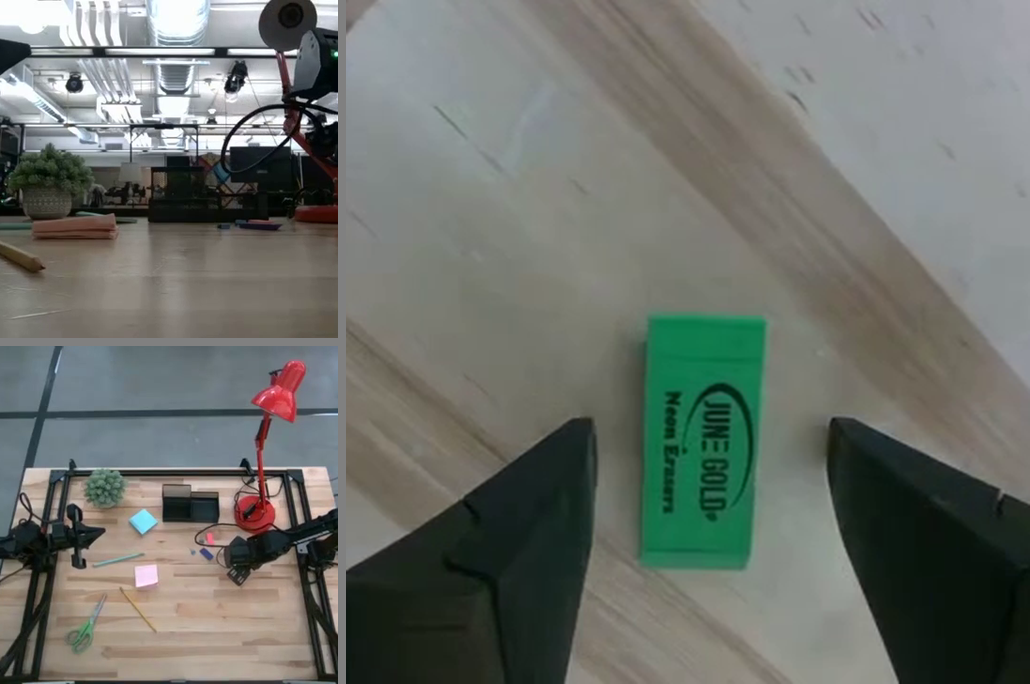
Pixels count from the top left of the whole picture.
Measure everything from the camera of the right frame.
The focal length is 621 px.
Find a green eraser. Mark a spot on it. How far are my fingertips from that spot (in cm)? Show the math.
Where the fingertips would meet: pixel (729, 444), depth ≈ 10.9 cm
Green eraser: pixel (704, 438), depth ≈ 10.5 cm
Ahead = object depth − fingertip depth = 10.5 − 10.9 = -0.4 cm
Right of the fingertips ≈ -0.5 cm
Down from the fingertips ≈ -0.2 cm
Distance = √(ahead² + right² + down²) = √((-0.4)² + (-0.5)² + (-0.2)²) = 0.7 cm
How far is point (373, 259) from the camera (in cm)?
10.2
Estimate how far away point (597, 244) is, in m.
0.10
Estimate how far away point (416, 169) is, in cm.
9.9
